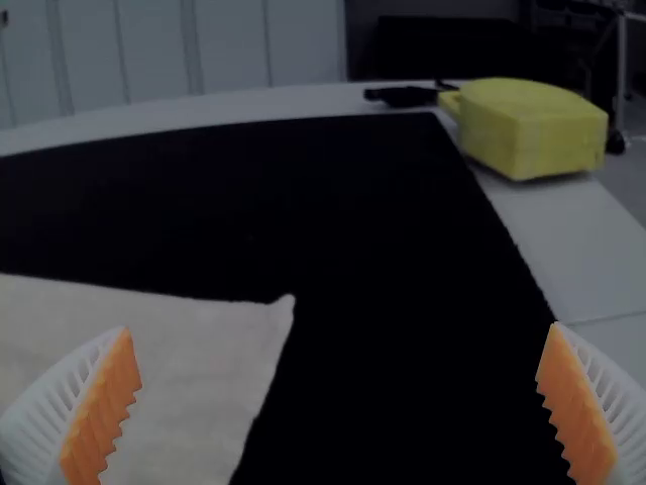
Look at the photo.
Give the depth of the point at (x=100, y=151) relative to the camera. 32.0 inches
Which one's further back, the point at (x=299, y=36) or the point at (x=51, y=196)? The point at (x=299, y=36)
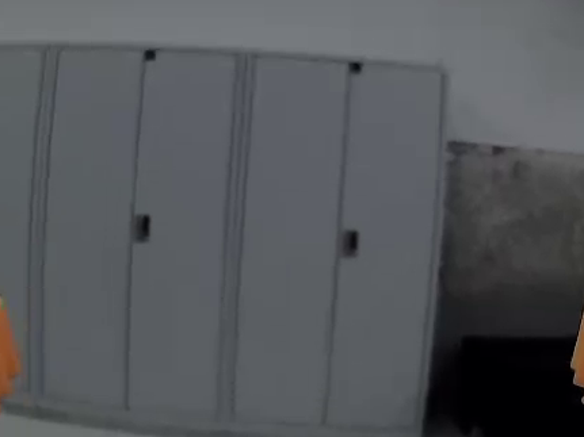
Give the depth of the point at (x=438, y=181) relative to the camera. 139.5 inches
